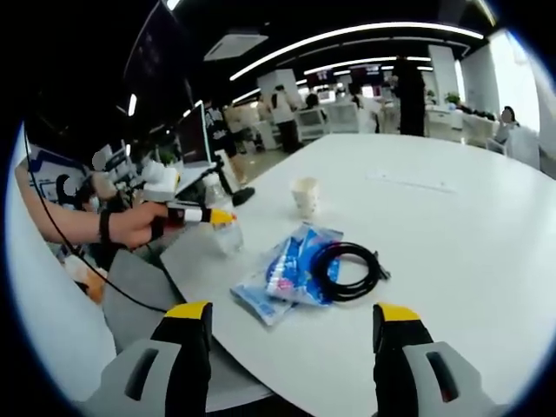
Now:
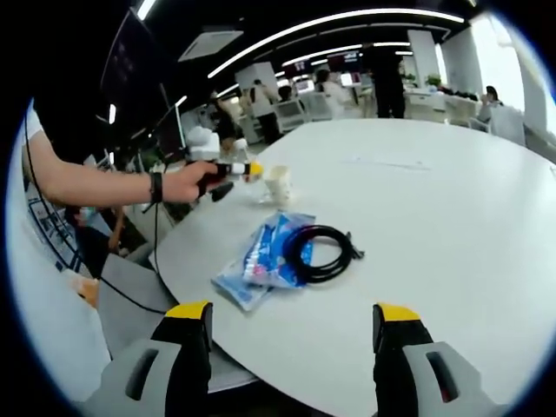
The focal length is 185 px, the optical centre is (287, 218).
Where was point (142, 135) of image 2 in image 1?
[160, 131]
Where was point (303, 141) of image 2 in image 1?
[327, 152]
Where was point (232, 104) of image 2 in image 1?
[251, 109]
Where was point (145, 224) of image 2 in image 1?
hidden
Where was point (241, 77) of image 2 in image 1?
[263, 82]
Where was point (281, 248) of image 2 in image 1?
[308, 263]
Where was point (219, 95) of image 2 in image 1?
[240, 98]
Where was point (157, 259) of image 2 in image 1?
[170, 259]
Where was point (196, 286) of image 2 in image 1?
[213, 293]
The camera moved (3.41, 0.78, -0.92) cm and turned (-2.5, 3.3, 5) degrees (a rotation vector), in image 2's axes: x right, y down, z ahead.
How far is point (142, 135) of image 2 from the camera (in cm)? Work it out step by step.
Match in image 1: (160, 131)
Lens distortion: too large to triangulate
Depth ≈ 348.1 cm
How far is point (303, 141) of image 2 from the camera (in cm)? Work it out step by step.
Match in image 1: (327, 152)
Lens distortion: small
Without the rotation = (327, 152) rotated by (2.5, -3.3, -5) degrees = (310, 141)
Shift in x = 310 − 303 = 7 px, too small to triangulate
Depth ≈ 82.5 cm
